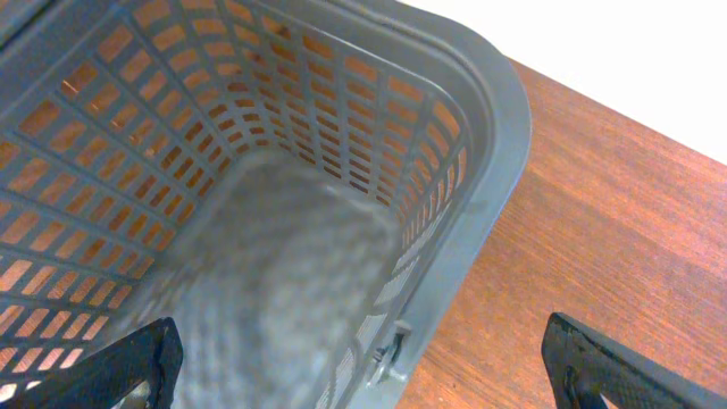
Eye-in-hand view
* **wrist-cam end effector alignment to the grey basket at pixel <160, 86> (m):** 0.181 to the left, 0.024 up
* **the grey basket at pixel <160, 86> distance from lens (m):** 0.324
